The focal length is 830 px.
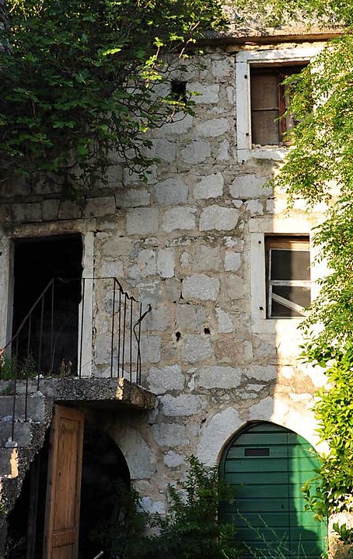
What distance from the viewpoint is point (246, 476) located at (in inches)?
315

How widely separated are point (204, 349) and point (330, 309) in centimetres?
148

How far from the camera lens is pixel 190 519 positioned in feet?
24.9

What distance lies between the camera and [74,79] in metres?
8.19

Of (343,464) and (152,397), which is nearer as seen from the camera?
(343,464)

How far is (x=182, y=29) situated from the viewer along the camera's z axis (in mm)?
8743

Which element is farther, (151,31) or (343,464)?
(151,31)

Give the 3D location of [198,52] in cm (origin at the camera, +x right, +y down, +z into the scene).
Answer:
(25, -243, 908)

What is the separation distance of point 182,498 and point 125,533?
62 cm

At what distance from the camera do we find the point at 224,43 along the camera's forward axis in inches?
358

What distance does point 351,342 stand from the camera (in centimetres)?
722

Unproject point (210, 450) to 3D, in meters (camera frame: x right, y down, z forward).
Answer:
(0.33, 1.67, 8.02)

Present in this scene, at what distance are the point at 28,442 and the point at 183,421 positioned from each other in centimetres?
213

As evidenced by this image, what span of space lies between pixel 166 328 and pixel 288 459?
179cm

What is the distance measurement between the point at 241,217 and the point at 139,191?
3.67 ft

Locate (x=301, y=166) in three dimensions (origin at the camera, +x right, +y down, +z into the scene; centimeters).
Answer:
(126, -114, 838)

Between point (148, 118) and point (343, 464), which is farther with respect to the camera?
point (148, 118)

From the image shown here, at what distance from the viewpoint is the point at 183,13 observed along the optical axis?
29.0ft

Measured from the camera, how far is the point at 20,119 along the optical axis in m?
7.91

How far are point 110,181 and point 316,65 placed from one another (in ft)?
8.17

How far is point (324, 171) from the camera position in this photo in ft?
27.0
